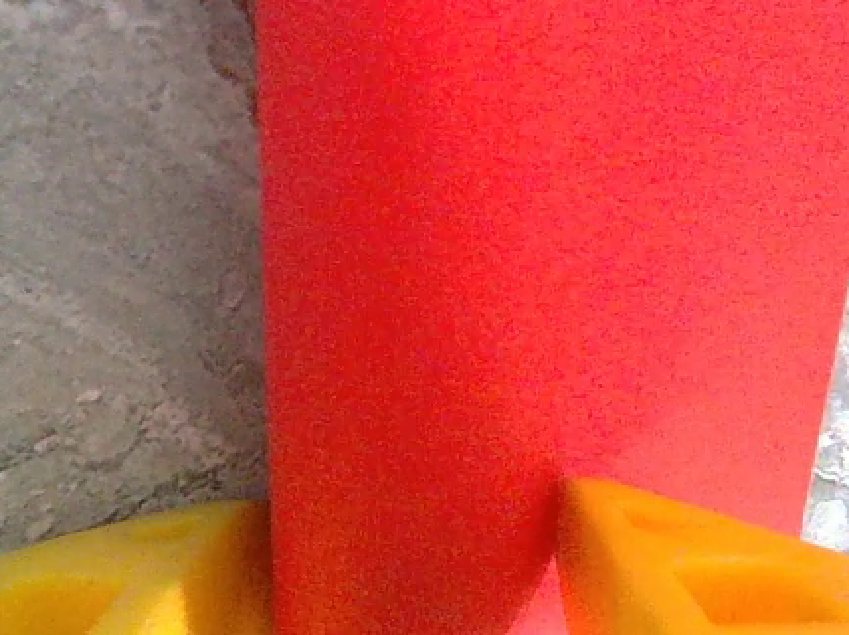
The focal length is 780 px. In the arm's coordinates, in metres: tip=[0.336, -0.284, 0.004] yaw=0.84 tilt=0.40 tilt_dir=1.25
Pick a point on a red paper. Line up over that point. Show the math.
Red paper: at (594, 113)
Where the gripper would land: (396, 524)
Gap right in the image ≈ 0.021 m
Gap up in the image ≈ 0.048 m
Image right, in the arm's axes = (cos(yaw), sin(yaw)) = (cos(0.84), sin(0.84)) = (0.667, 0.745)
Image up, in the arm's axes = (-sin(yaw), cos(yaw)) = (-0.745, 0.667)
Move = gap right * image right + gap up * image up = 0.021 * (0.667, 0.745) + 0.048 * (-0.745, 0.667) = (-0.022, 0.048) m
New position = tip + move = (0.336, -0.284) + (-0.022, 0.048) = (0.314, -0.236) m
Length of the move = sqrt((-0.022)^2 + 0.048^2) = 0.053 m
Lined up to begin with (within 0.02 m)? 0.053 >= 0.02, so no
